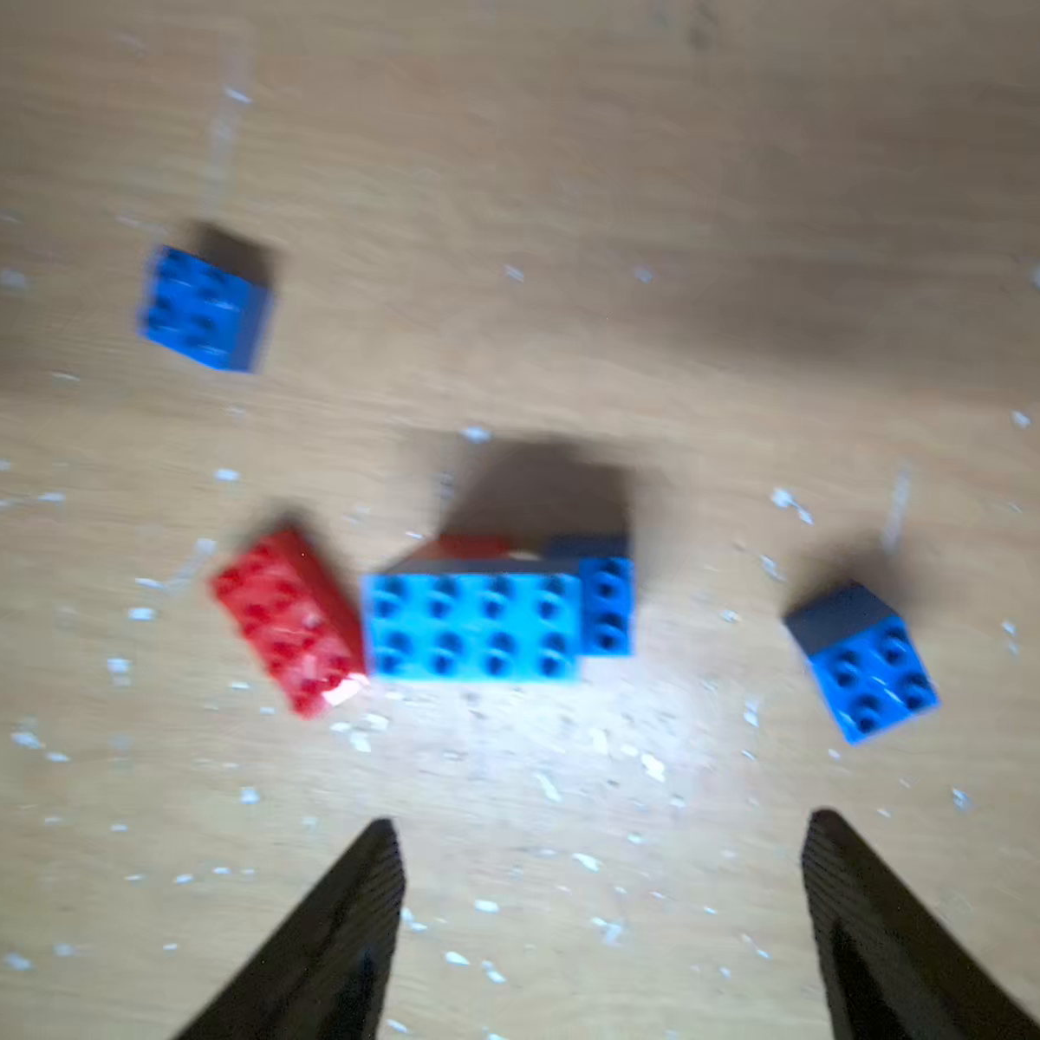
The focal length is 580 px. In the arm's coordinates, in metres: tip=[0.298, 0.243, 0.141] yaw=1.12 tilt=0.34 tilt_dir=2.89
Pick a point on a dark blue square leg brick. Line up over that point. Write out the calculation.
Dark blue square leg brick: pixel (848, 630)
Going straight down, the gripper lands at: (611, 645)
Offset right in the image ≈ 0.077 m
Offset up in the image ≈ 0.003 m
Image right, in the arm's axes = (cos(yaw), sin(yaw)) = (cos(1.12), sin(1.12)) = (0.436, 0.900)
Image up, in the arm's axes = (-sin(yaw), cos(yaw)) = (-0.900, 0.436)
Move = offset right × image right + offset up × image up = 0.077 × (0.436, 0.900) + 0.003 × (-0.900, 0.436) = (0.031, 0.071) m
Target = tip + move = (0.298, 0.243) + (0.031, 0.071) = (0.329, 0.314) m
Distance to move = √(0.031² + 0.071²) = 0.077 m
Already lined up (within 0.02 m)? 0.077 ≥ 0.02, so no
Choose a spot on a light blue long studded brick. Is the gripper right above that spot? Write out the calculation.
Light blue long studded brick: pixel (449, 626)
Going straight down, the gripper lands at: (611, 645)
Offset right in the image ≈ -0.048 m
Offset up in the image ≈ 0.009 m
Image right, in the arm's axes = (cos(yaw), sin(yaw)) = (cos(1.12), sin(1.12)) = (0.436, 0.900)
Image up, in the arm's axes = (-sin(yaw), cos(yaw)) = (-0.900, 0.436)
Move = offset right × image right + offset up × image up = -0.048 × (0.436, 0.900) + 0.009 × (-0.900, 0.436) = (-0.029, -0.039) m
Target = tip + move = (0.298, 0.243) + (-0.029, -0.039) = (0.269, 0.204) m
Distance to move = √((-0.029)² + (-0.039)²) = 0.049 m
Lined up (within 0.02 m)? 0.049 ≥ 0.02, so no
